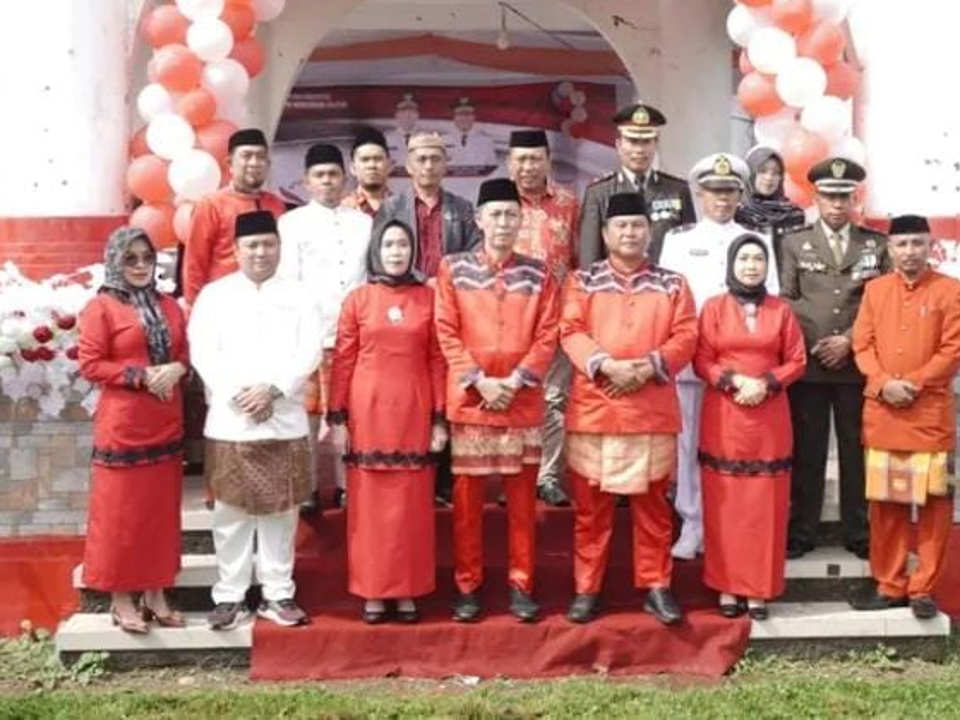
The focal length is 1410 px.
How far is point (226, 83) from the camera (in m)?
5.340
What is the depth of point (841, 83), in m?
5.438
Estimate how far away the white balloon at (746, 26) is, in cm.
556.6
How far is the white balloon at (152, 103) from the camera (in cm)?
529.3
